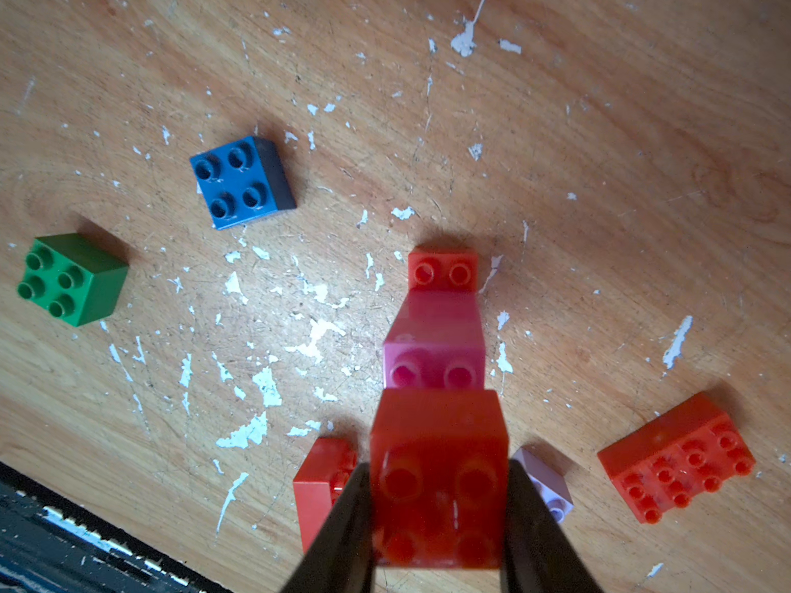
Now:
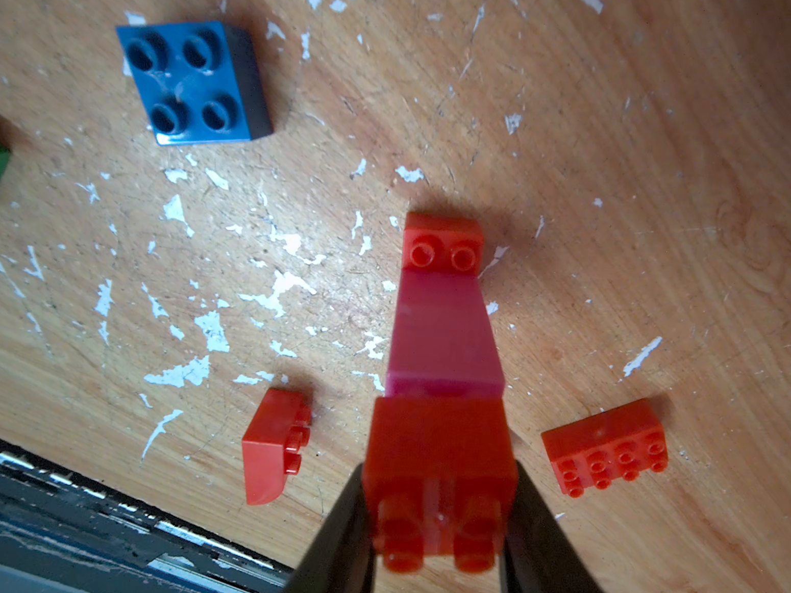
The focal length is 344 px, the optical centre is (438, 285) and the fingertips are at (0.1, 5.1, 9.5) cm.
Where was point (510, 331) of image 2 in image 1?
[528, 338]
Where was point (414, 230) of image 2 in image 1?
[415, 256]
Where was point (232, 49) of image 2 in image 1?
[261, 151]
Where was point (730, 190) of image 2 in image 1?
[697, 154]
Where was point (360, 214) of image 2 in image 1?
[370, 256]
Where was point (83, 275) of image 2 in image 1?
[172, 353]
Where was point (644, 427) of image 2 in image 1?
[707, 419]
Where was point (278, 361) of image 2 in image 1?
[323, 407]
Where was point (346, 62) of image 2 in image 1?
[341, 143]
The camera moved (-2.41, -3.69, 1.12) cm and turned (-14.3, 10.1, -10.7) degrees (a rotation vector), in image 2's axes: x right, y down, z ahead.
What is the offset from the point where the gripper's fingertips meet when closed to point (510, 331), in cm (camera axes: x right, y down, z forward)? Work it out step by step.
Same point in image 1: (528, 338)
Lens distortion: small
Corrected for the turn = (528, 338) rotated by (14.3, -10.1, 10.7) degrees = (462, 261)
Disparity in y = 261 - 331 = -70 px
Pixels from centre = 261 - 285 = -24 px
Depth = (focal length * move down - pixels from centre * move ahead) / disparity = (344 * (-3.69) - (-24) * 1.12) / (-70) = (-1269.36 - (-26.88)) / (-70) = -1242.48 / (-70) = 17.7 cm
Right of the camera ~ 3.7 cm
Down from the camera ~ 2.2 cm
From the fingertips = (right, down, depth) - fingertips = (3.7, 2.2, 17.7) - (0.1, 5.1, 9.5) = (3.6, -2.9, 8.2) cm
Between the fingers? no
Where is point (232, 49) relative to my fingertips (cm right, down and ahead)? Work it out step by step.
Same point in image 1: (261, 151)
Lens distortion: small
Corrected for the turn = (261, 151) rotated by (14.3, -10.1, 10.7) degrees = (183, -36)
Disparity in y = -36 - 49 = -85 px
Pixels from centre = -36 - 285 = -321 px
Depth = (focal length * move down - pixels from centre * move ahead) / disparity = (344 * (-3.69) - (-321) * 1.12) / (-85) = (-1269.36 - (-359.52)) / (-85) = -909.84 / (-85) = 10.7 cm
Right of the camera ~ -6.4 cm
Down from the camera ~ -6.9 cm
From the fingertips = (right, down, depth) - fingertips = (-6.4, -6.9, 10.7) - (0.1, 5.1, 9.5) = (-6.5, -12.0, 1.2) cm
Between the fingers? no
